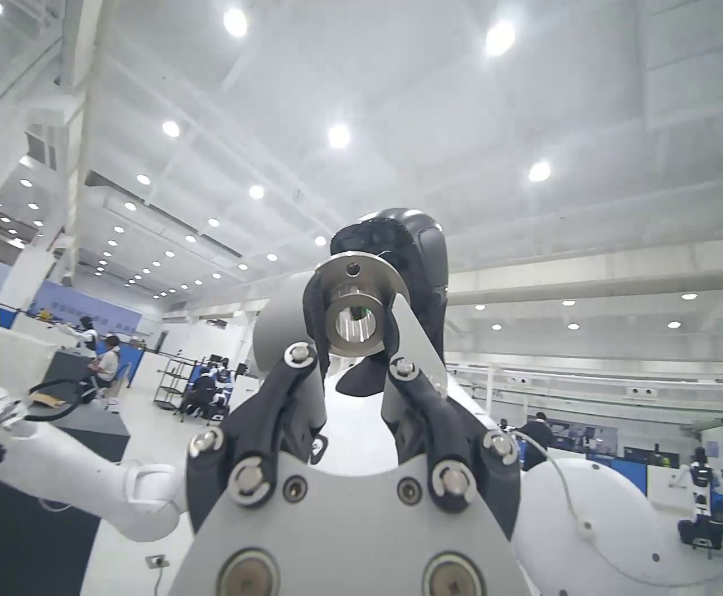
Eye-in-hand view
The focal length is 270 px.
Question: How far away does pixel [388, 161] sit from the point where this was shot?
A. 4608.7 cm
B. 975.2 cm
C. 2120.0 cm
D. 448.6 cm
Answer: D.

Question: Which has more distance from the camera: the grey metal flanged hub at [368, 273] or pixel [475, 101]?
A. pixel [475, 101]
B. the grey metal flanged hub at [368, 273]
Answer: A.

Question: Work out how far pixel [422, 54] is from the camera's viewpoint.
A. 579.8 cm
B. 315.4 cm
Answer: B.

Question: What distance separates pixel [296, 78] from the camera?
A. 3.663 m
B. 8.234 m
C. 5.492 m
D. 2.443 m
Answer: A.

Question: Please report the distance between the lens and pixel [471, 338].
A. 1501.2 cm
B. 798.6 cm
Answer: B.

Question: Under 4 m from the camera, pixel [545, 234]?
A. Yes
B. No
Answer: B.

